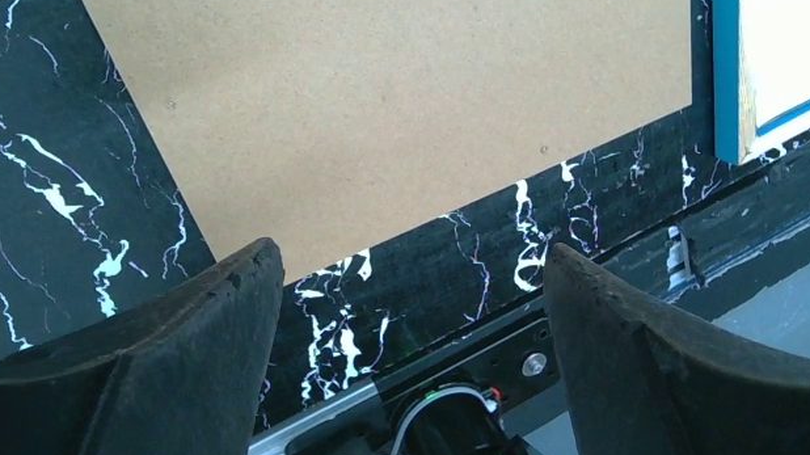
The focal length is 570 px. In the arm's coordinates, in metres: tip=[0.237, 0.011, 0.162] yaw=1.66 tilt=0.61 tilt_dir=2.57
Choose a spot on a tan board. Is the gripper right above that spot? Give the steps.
Tan board: pixel (393, 29)
Where the gripper would land: (295, 109)
Error right in the picture ≈ 0.050 m
Error up in the picture ≈ 0.035 m
Picture right, in the arm's axes = (cos(yaw), sin(yaw)) = (cos(1.66), sin(1.66)) = (-0.089, 0.996)
Picture up, in the arm's axes = (-sin(yaw), cos(yaw)) = (-0.996, -0.089)
Move = error right · picture right + error up · picture up = 0.050 · (-0.089, 0.996) + 0.035 · (-0.996, -0.089) = (-0.039, 0.047) m
Goal = tip + move = (0.237, 0.011) + (-0.039, 0.047) = (0.198, 0.058) m
Distance to move = √((-0.039)² + 0.047²) = 0.061 m
Lined up (within 0.02 m)? 0.061 ≥ 0.02, so no
